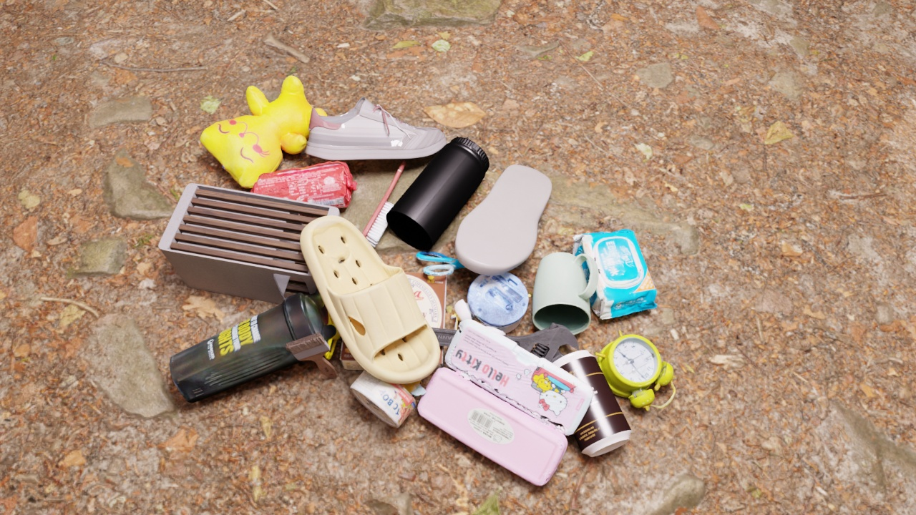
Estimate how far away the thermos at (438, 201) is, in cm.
104.6
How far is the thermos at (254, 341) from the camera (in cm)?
89.9
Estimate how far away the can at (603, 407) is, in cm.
88.6
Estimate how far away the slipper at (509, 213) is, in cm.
102.7
